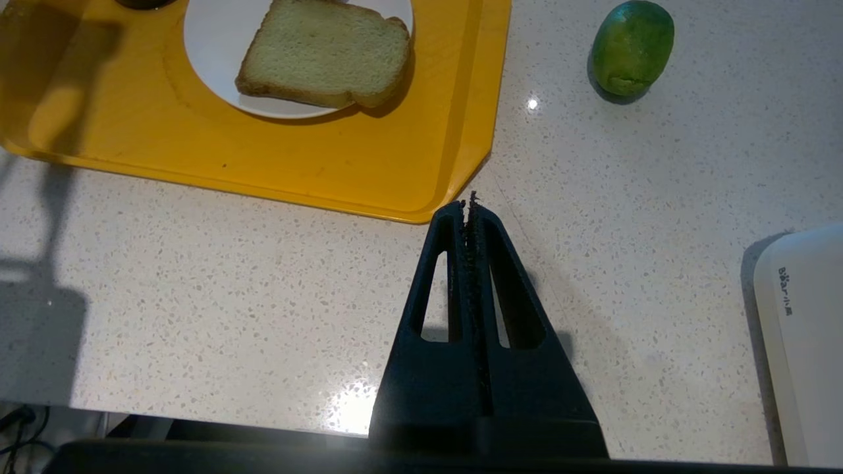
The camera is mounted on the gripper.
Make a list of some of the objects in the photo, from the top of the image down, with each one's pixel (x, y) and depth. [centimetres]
- white plate: [218, 34], 35.3 cm
- green mango: [632, 47], 33.6 cm
- bread slice: [330, 53], 34.5 cm
- yellow tray: [102, 85], 36.7 cm
- white appliance: [798, 278], 28.2 cm

